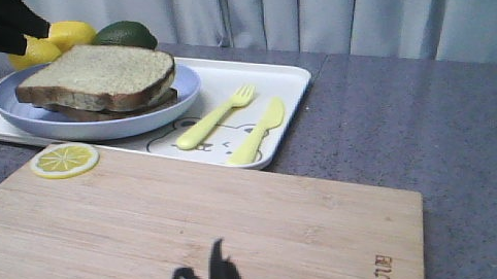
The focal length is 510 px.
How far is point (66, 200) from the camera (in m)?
0.396
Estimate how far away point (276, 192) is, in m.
0.392
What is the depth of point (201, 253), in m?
0.334
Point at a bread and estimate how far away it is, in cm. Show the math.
Location: (111, 78)
Edge pixels: (27, 78), (172, 78)
Span in the image = 172 - 27 = 145 px
Real span ≈ 15.1 cm
Depth = focal length * real span / span in the image = 510 * 15.1 / 145 = 53.1 cm
